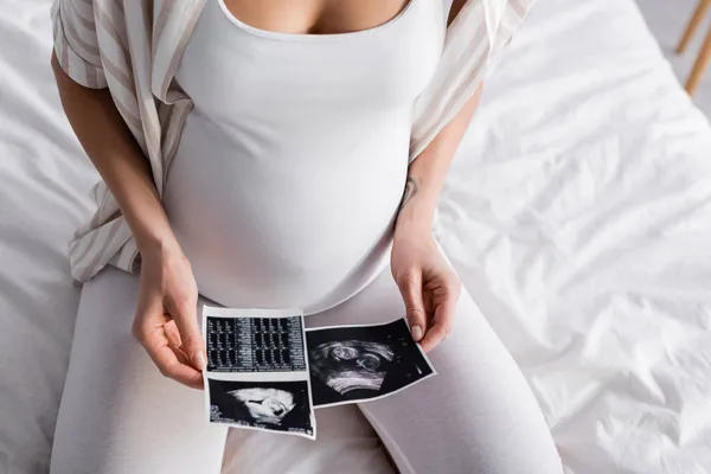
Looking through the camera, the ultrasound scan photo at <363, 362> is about 4.0 ft away.
